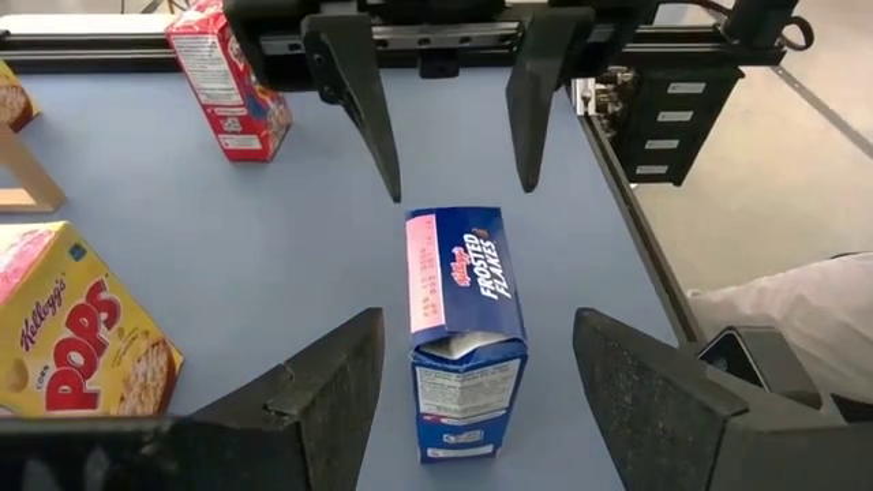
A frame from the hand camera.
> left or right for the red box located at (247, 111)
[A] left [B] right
A
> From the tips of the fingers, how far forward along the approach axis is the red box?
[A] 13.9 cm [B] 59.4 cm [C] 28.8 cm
C
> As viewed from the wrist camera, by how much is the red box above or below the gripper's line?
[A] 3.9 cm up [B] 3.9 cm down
A
